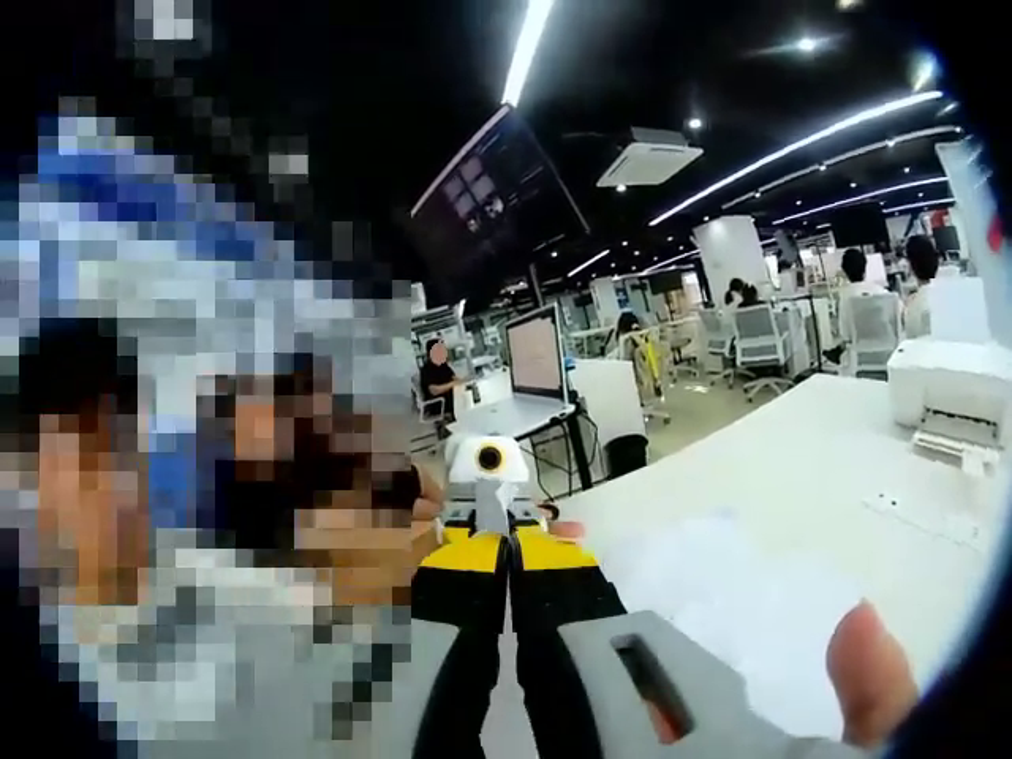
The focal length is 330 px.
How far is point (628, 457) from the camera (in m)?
1.96
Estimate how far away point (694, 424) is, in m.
2.50
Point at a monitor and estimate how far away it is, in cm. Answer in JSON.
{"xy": [532, 336], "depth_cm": 88.4}
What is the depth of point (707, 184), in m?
3.45
